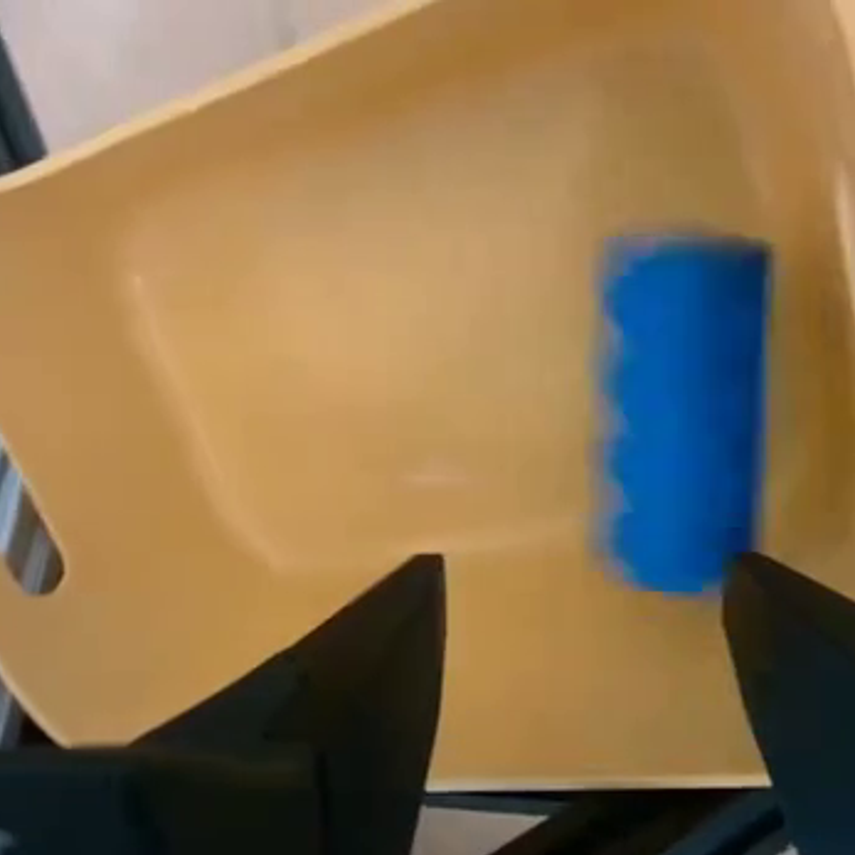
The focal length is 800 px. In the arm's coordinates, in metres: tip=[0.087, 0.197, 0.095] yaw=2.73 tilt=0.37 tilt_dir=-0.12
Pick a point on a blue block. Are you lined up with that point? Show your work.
Blue block: at (686, 412)
Where the gripper would land: (662, 425)
Gap right in the image ≈ 0.005 m
Gap up in the image ≈ 0.003 m
Image right, in the arm's axes = (cos(yaw), sin(yaw)) = (cos(2.73), sin(2.73)) = (-0.916, 0.400)
Image up, in the arm's axes = (-sin(yaw), cos(yaw)) = (-0.400, -0.916)
Move = gap right × image right + gap up × image up = 0.005 × (-0.916, 0.400) + 0.003 × (-0.400, -0.916) = (-0.006, -0.001) m
Goal = tip + move = (0.087, 0.197) + (-0.006, -0.001) = (0.081, 0.196) m
Distance to move = √((-0.006)² + (-0.001)²) = 0.006 m
Lined up (within 0.02 m)? 0.006 < 0.02, so yes
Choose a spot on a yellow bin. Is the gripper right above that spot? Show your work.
Yellow bin: at (333, 321)
Where the gripper would land: (662, 425)
Gap right in the image ≈ -0.093 m
Gap up in the image ≈ 0.001 m
Image right, in the arm's axes = (cos(yaw), sin(yaw)) = (cos(2.73), sin(2.73)) = (-0.916, 0.400)
Image up, in the arm's axes = (-sin(yaw), cos(yaw)) = (-0.400, -0.916)
Move = gap right × image right + gap up × image up = -0.093 × (-0.916, 0.400) + 0.001 × (-0.400, -0.916) = (0.085, -0.038) m
Goal = tip + move = (0.087, 0.197) + (0.085, -0.038) = (0.172, 0.159) m
Distance to move = √(0.085² + (-0.038)²) = 0.093 m
Lined up (within 0.02 m)? 0.093 ≥ 0.02, so no
